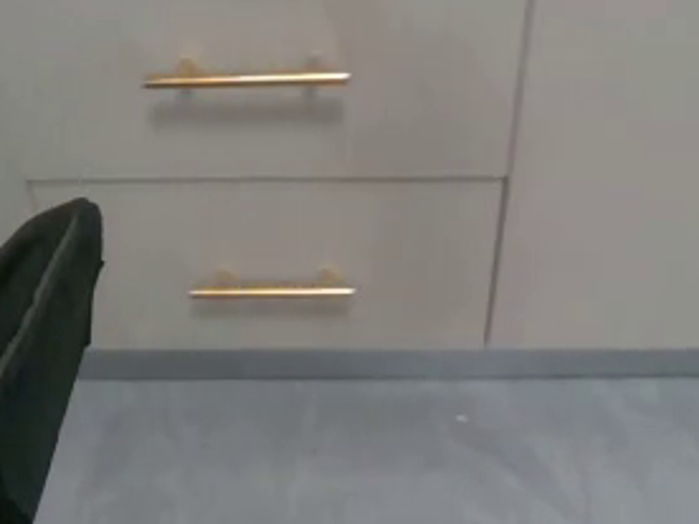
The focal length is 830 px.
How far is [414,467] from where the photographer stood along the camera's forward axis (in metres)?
0.800

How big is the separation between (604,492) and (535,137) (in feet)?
1.131

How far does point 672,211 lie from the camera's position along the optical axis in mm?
735

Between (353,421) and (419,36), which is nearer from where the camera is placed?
(419,36)

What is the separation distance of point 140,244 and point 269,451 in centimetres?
23.7

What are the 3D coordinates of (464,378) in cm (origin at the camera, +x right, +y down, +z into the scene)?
(12.2, 12.3, 87.8)

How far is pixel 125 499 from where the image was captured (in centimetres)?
78.1

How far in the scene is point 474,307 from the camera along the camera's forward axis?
832 mm

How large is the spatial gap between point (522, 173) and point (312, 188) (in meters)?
0.180

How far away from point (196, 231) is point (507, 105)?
0.981 ft

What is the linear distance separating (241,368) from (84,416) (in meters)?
0.167

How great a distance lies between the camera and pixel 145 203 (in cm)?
73.1

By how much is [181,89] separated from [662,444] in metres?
0.564

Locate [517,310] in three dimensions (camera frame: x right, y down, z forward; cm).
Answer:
(16.9, 4.8, 83.1)

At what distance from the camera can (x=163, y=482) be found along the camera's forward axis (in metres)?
0.796

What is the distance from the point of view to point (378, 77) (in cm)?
63.6

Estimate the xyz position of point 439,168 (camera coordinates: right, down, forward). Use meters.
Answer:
(0.076, -0.079, 0.700)

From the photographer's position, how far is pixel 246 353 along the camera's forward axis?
35.47 inches

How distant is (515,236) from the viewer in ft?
2.481

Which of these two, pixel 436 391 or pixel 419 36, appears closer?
pixel 419 36
